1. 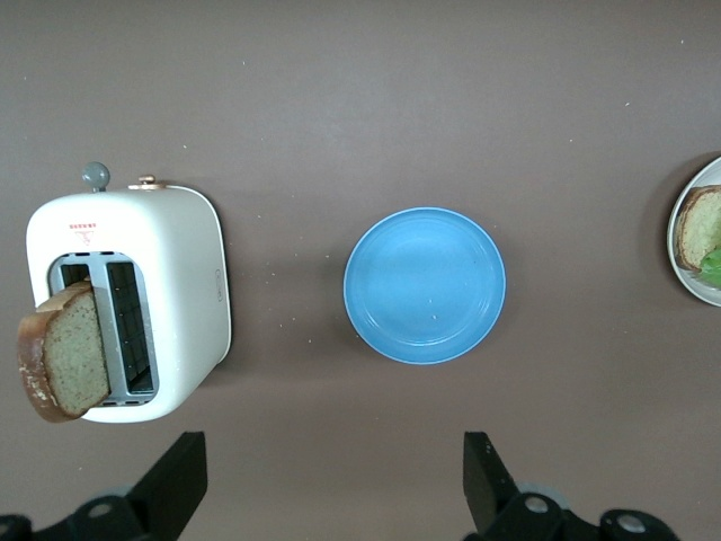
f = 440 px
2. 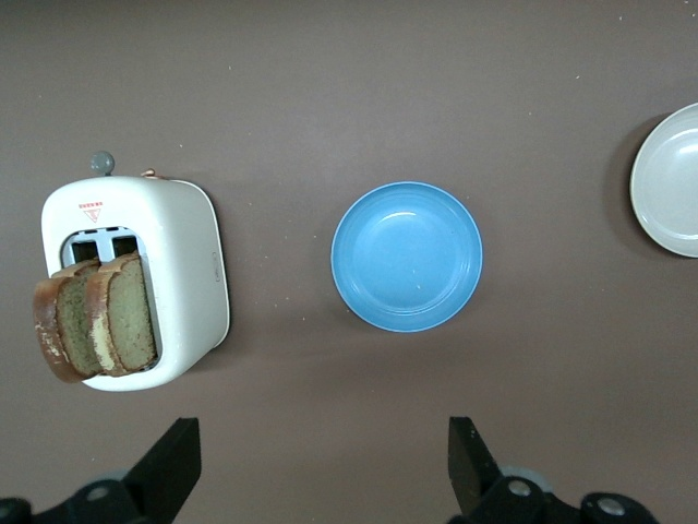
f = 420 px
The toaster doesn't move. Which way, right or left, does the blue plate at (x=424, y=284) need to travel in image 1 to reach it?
left

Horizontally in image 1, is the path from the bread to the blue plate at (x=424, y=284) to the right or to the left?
right

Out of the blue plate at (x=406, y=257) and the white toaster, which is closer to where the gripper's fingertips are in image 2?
white toaster

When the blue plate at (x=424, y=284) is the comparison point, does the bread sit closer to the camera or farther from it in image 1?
closer

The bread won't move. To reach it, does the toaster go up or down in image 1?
down

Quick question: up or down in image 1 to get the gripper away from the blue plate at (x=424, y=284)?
down

